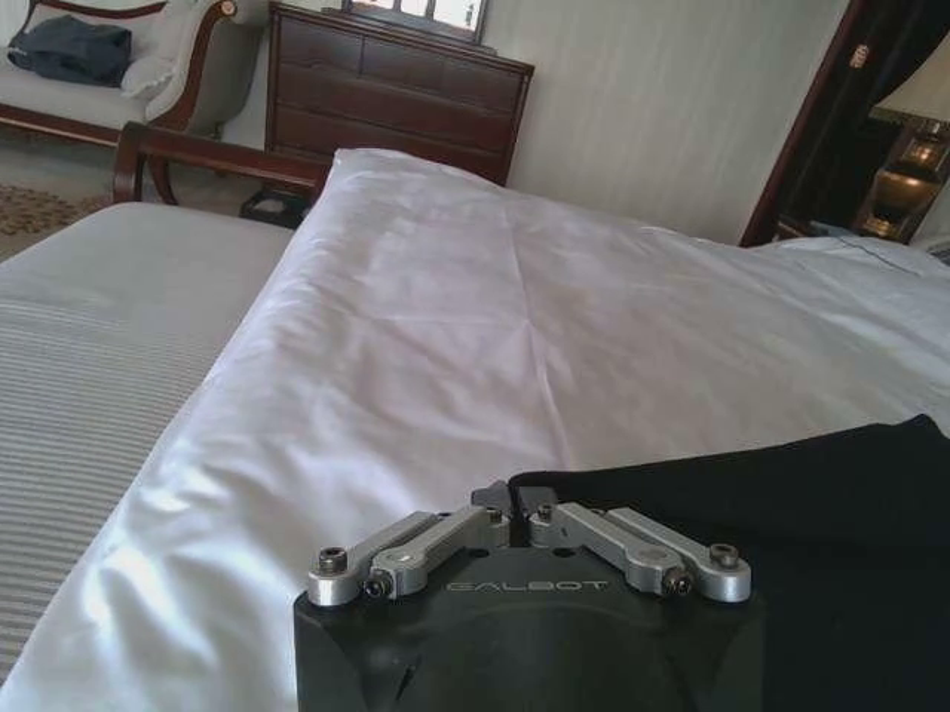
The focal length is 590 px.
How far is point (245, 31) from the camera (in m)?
2.51
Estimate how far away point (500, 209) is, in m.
1.18
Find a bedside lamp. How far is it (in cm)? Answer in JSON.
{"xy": [909, 181], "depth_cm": 209.6}
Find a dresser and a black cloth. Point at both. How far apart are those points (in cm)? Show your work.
Dresser: pixel (354, 82), depth ~ 261.4 cm
Black cloth: pixel (74, 51), depth ~ 242.2 cm
Gap in the image plane ~ 112.6 cm
Depth gap = 261.4 - 242.2 = 19.2 cm
Straight-line distance = sqrt(gap in the image plane**2 + depth gap**2) = sqrt(112.6**2 + 19.2**2) = 114.2 cm
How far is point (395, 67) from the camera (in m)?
2.60
